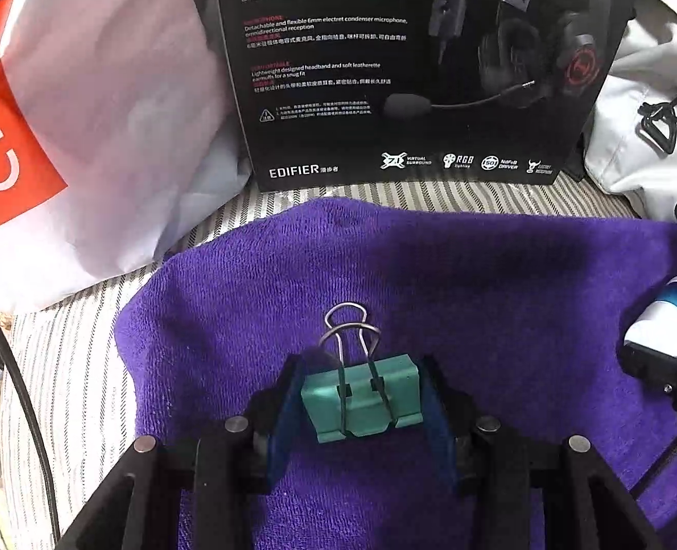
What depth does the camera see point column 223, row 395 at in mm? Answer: Approx. 113 millimeters
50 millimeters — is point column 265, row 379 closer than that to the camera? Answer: No
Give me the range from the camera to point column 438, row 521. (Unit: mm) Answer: Approx. 91 millimeters
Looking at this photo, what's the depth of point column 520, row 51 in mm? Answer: Approx. 107 millimeters
